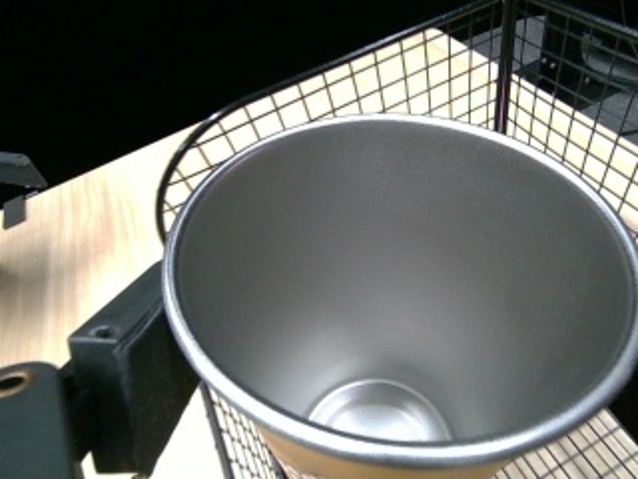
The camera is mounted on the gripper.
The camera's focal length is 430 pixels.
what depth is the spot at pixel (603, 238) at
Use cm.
7 centimetres.
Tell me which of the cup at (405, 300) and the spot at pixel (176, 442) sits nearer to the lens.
The cup at (405, 300).
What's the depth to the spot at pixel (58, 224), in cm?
44 centimetres.
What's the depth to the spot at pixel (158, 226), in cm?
21 centimetres.
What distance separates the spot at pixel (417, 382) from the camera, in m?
0.14 metres.
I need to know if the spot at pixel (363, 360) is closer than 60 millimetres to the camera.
No.
